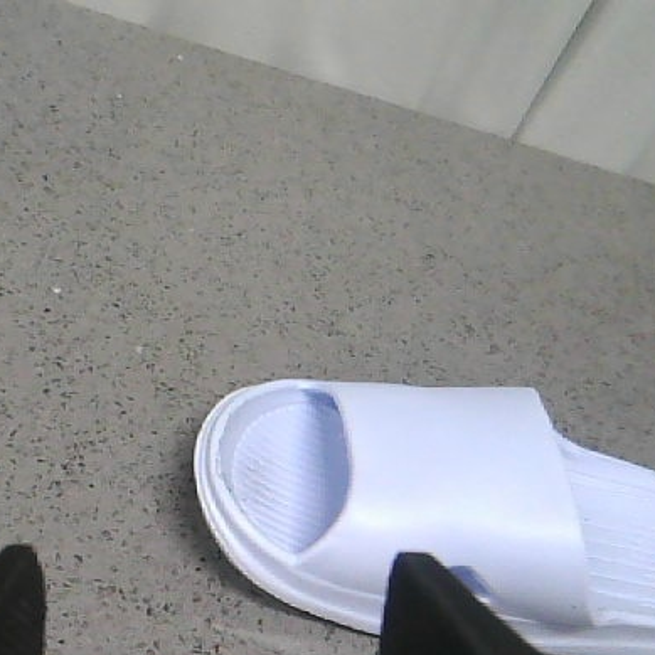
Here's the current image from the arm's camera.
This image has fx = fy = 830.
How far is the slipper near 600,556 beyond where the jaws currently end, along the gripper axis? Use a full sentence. The approach depth from the fingertips to the slipper near 600,556 is about 171 millimetres.
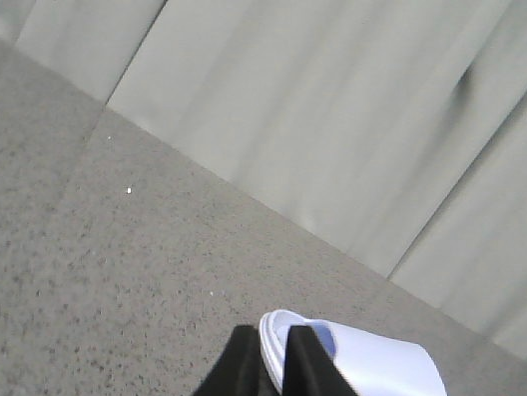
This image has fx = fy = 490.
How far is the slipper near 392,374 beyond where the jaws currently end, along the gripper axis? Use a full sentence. The approach depth from the fingertips to the slipper near 392,374 is about 169 millimetres.
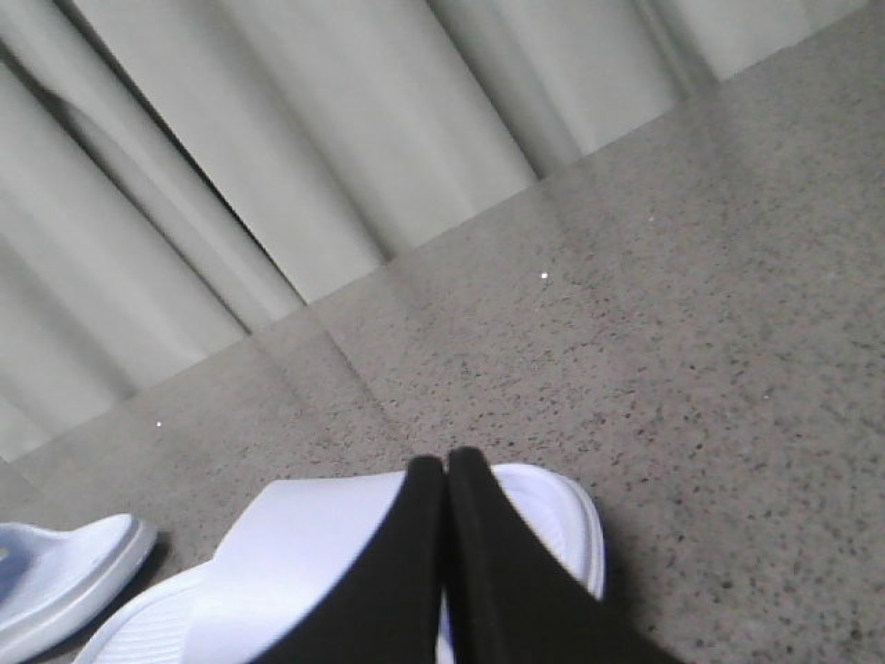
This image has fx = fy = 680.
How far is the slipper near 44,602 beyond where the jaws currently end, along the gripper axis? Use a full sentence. The approach depth from the fingertips to the slipper near 44,602 is about 187 millimetres.
